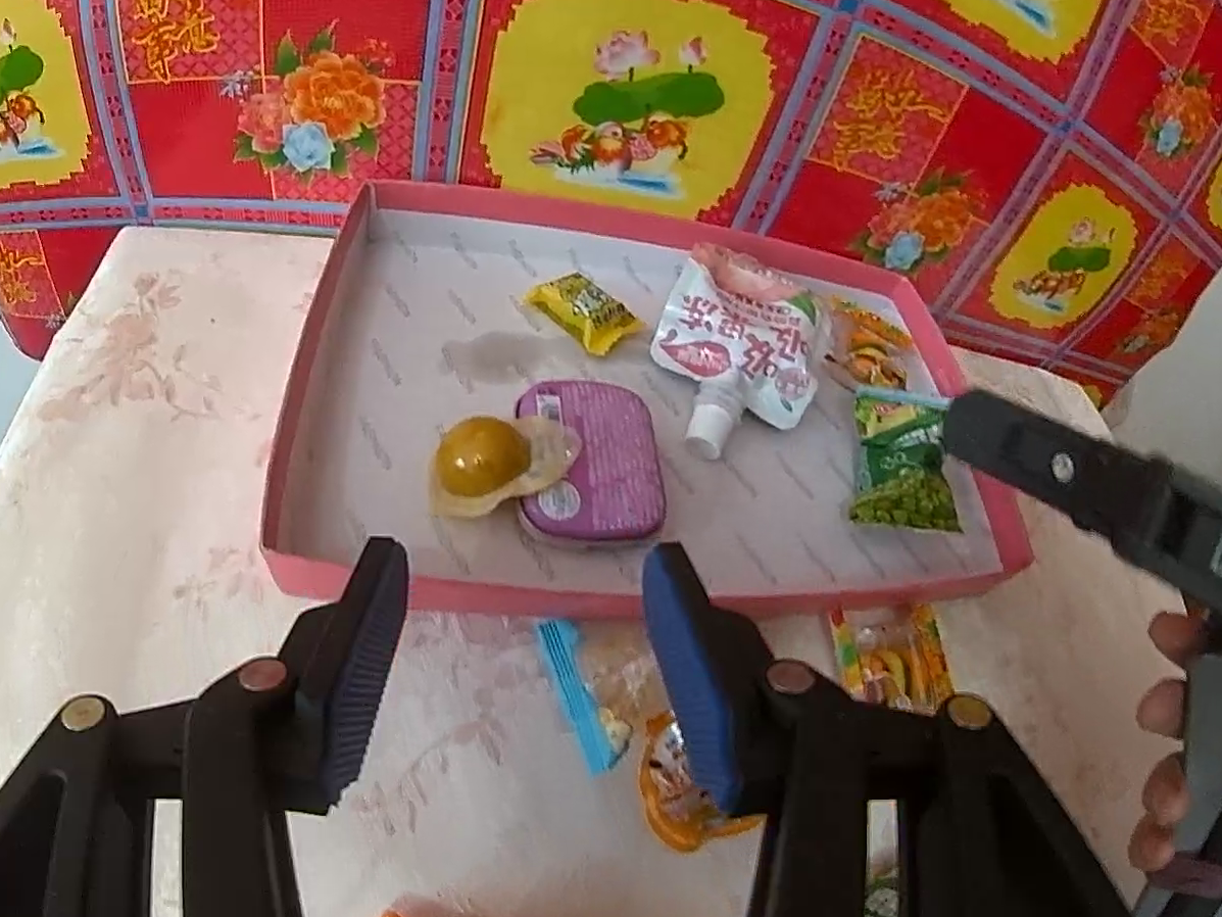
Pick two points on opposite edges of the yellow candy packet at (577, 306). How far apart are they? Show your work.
True span ≈ 3.8 cm
Edges: (548, 282), (622, 342)
Span in pixels = √((622 − 548)² + (342 − 282)²) = 95 px
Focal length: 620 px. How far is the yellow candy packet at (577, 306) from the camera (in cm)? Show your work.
Depth = focal length × true span ÷ span in pixels = 620 × 3.8 ÷ 95 = 24.8 cm
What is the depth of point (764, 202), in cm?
26.4
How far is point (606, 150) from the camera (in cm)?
24.6
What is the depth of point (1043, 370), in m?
0.344
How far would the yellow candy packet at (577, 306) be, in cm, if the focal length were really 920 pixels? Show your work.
Depth = focal length × true span ÷ span in pixels = 920 × 3.8 ÷ 95 = 36.8 cm
